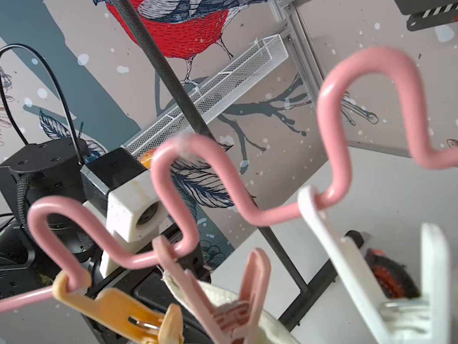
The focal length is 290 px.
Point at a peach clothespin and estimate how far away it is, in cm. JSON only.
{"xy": [155, 329], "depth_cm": 19.9}
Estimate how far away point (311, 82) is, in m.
0.83
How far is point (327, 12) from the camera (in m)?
0.68
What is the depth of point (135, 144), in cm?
65.4
